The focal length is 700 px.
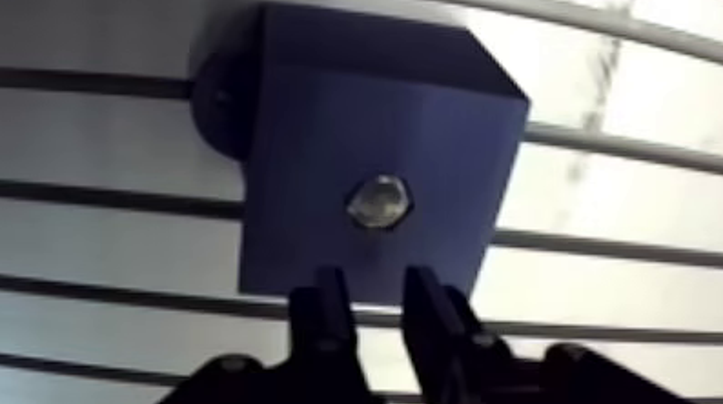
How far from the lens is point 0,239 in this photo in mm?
272

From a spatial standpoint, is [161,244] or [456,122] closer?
[456,122]

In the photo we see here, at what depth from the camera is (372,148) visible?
0.627 ft

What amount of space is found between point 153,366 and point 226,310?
4.9 cm

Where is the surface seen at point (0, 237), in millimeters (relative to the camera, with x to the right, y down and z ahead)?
(-153, 15, 271)

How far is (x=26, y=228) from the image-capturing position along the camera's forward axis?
0.27 m

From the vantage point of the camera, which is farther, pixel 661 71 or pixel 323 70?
pixel 661 71

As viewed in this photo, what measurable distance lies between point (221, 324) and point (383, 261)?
125mm

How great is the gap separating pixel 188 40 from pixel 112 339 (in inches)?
5.86

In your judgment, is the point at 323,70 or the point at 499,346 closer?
the point at 499,346

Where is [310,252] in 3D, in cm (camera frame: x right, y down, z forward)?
(-1.5, 1.5, 20.6)

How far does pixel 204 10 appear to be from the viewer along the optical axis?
235mm

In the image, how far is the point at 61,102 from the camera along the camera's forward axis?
24.5 cm

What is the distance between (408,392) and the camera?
0.34 metres

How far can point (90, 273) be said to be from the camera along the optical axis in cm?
28.5

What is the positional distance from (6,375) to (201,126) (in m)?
0.18

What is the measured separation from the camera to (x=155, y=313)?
0.986ft

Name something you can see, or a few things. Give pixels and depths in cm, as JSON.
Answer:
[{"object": "blue block", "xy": [303, 133], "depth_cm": 18.6}]
